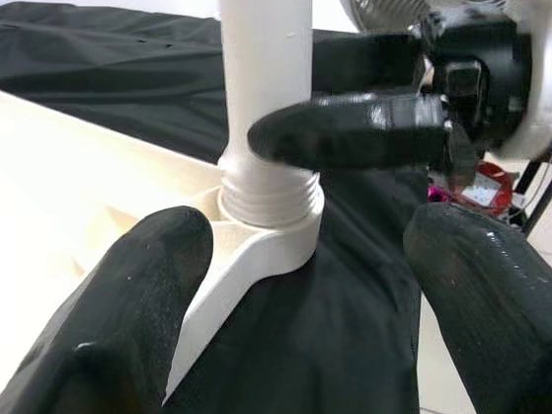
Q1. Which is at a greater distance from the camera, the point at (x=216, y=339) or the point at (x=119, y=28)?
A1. point at (x=119, y=28)

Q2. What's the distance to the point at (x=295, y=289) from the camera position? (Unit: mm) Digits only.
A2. 204

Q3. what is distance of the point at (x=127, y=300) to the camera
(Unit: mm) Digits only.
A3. 61

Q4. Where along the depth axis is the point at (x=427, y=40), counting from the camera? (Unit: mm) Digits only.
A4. 162

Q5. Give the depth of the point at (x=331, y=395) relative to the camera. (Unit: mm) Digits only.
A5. 170

